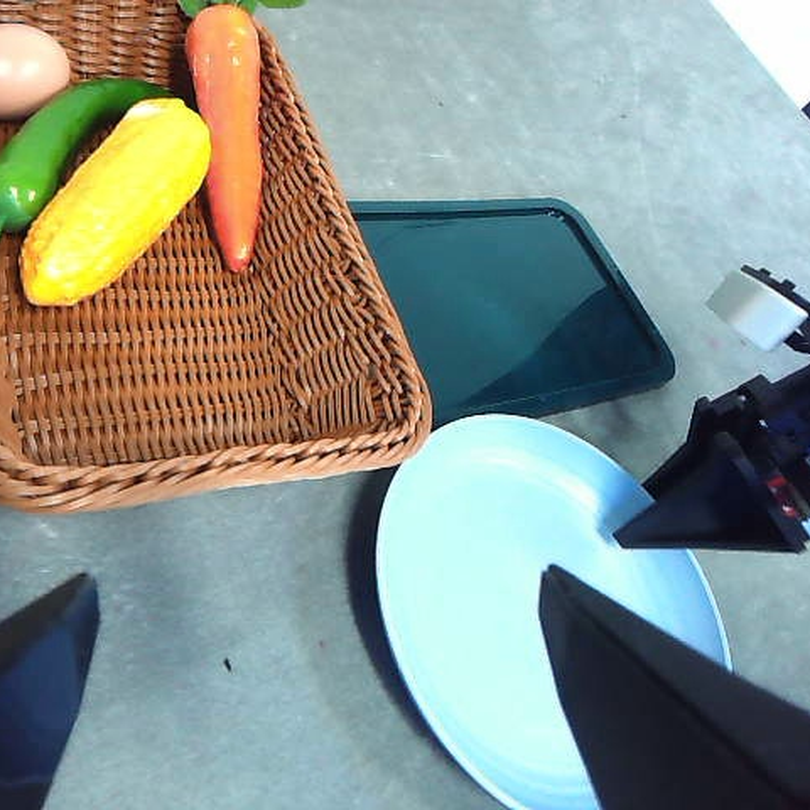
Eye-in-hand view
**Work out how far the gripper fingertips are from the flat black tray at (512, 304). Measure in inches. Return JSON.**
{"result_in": 16.4}

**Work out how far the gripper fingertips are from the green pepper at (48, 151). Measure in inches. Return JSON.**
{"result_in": 12.3}

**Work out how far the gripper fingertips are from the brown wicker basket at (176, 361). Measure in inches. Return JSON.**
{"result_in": 10.3}

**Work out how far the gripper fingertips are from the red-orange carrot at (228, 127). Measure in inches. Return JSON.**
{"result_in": 13.2}

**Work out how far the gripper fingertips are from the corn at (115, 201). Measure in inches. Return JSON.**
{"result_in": 10.6}

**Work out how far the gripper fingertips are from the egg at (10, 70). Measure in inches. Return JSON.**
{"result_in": 13.8}

